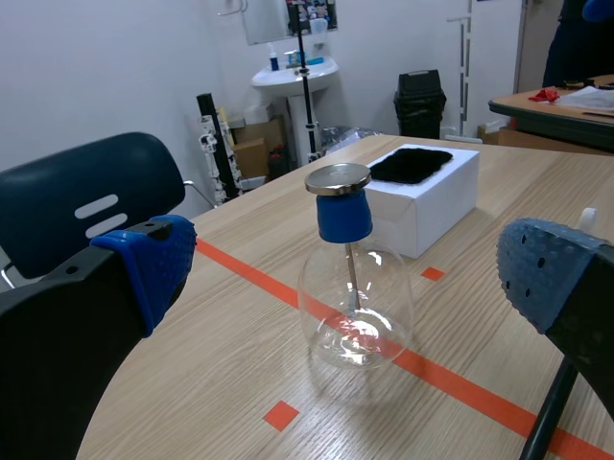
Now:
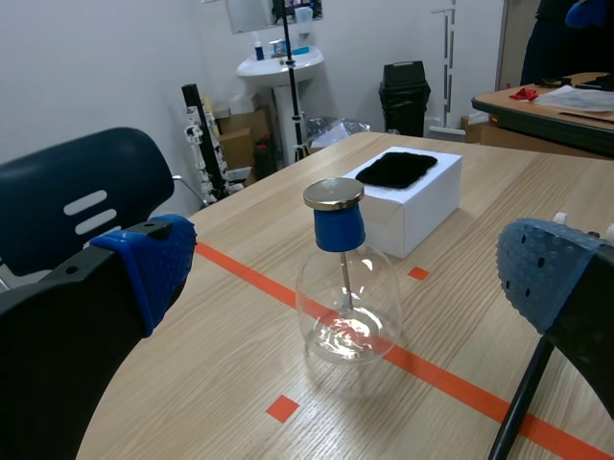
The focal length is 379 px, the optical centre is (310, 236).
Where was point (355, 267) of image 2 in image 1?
[363, 264]
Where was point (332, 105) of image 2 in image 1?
[346, 115]
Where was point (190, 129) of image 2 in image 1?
[204, 138]
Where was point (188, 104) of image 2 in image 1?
[203, 113]
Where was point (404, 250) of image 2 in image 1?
[417, 250]
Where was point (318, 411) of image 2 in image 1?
[320, 419]
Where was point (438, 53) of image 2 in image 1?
[454, 61]
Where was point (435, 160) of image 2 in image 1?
[450, 155]
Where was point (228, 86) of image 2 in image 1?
[243, 97]
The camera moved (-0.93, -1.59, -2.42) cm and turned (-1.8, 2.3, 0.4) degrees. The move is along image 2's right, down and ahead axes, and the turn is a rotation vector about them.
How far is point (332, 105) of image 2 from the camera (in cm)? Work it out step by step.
Match in image 1: (346, 115)
Lens distortion: small
Without the rotation = (346, 115) rotated by (1.8, -2.3, -0.4) degrees = (330, 102)
Disparity in y = 102 - 105 = -3 px, too small to triangulate
Depth by eye ~ 275.7 cm
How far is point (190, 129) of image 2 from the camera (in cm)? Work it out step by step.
Match in image 1: (204, 138)
Lens distortion: small
Without the rotation = (204, 138) rotated by (1.8, -2.3, -0.4) degrees = (186, 125)
Disparity in x = 186 - 190 = -4 px, too small to triangulate
Depth by eye ~ 184.5 cm
